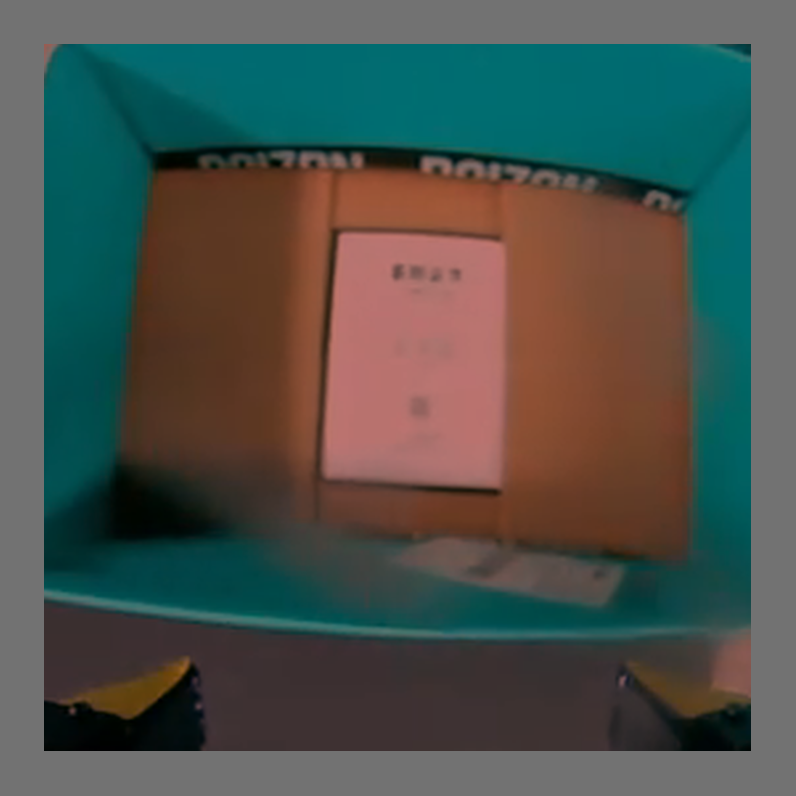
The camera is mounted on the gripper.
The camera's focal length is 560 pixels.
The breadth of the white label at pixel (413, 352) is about 4.5 inches.
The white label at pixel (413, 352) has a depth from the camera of 13.7 inches.
